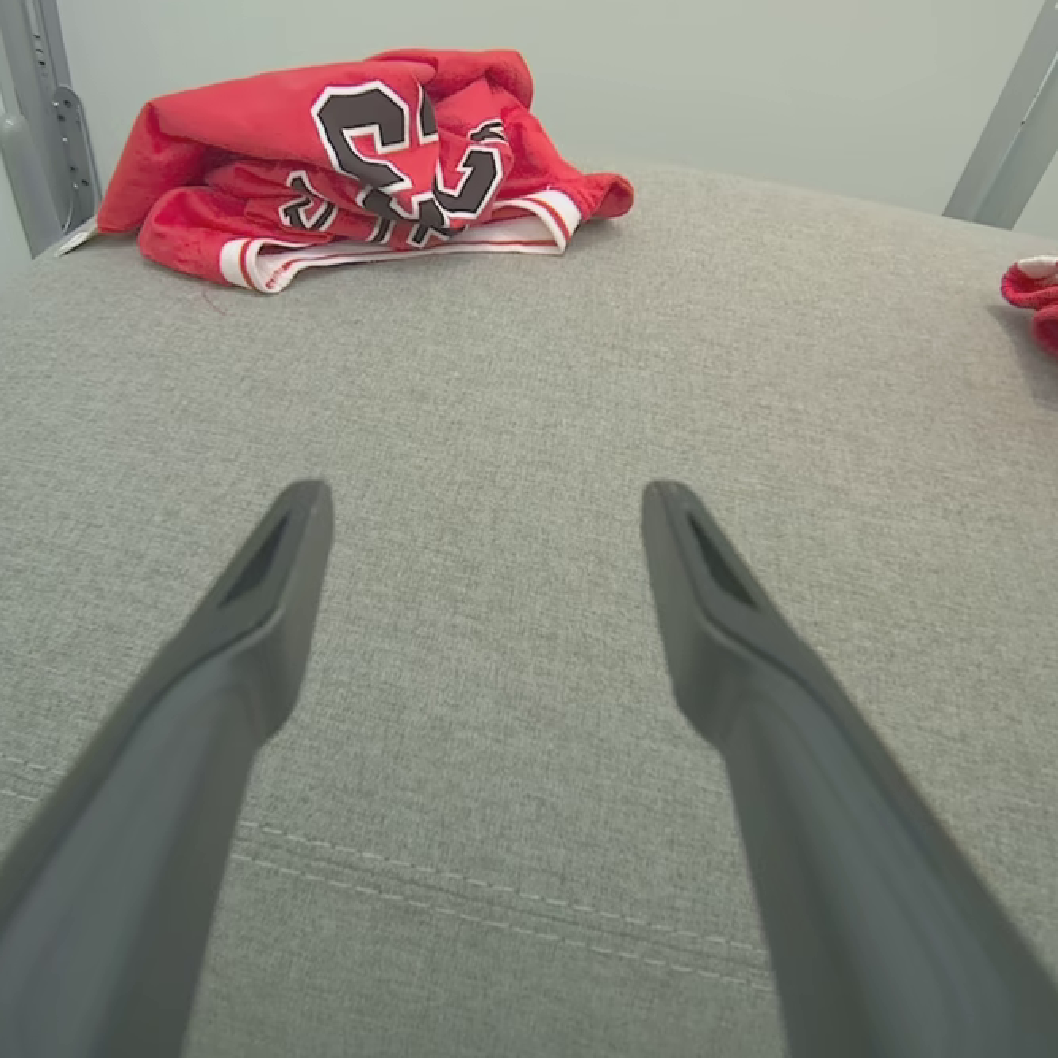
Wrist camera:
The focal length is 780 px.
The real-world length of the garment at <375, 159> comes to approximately 21.7 centimeters.
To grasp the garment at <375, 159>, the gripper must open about 8.2 centimeters.
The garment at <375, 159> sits 32.9 centimeters from the camera.
